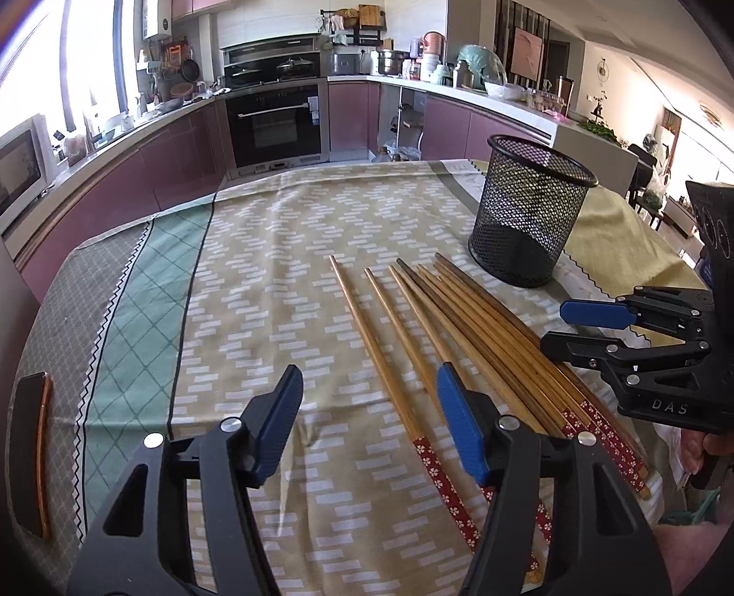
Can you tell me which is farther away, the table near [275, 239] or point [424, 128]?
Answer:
point [424, 128]
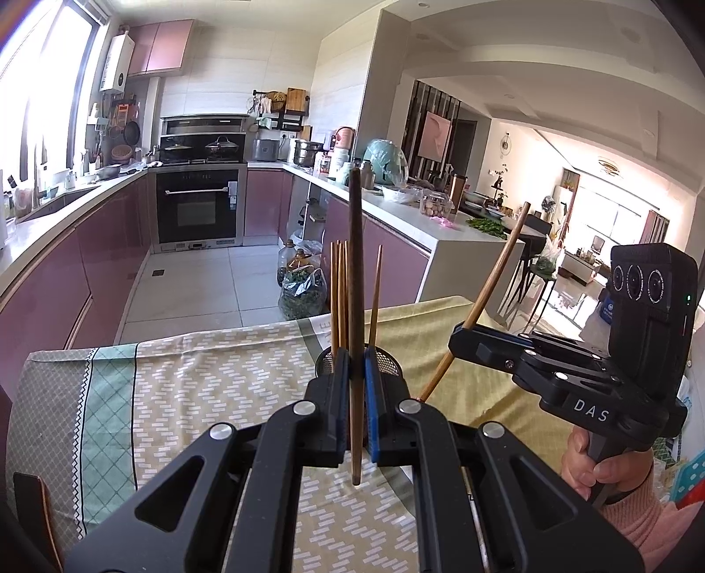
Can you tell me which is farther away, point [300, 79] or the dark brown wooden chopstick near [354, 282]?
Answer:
point [300, 79]
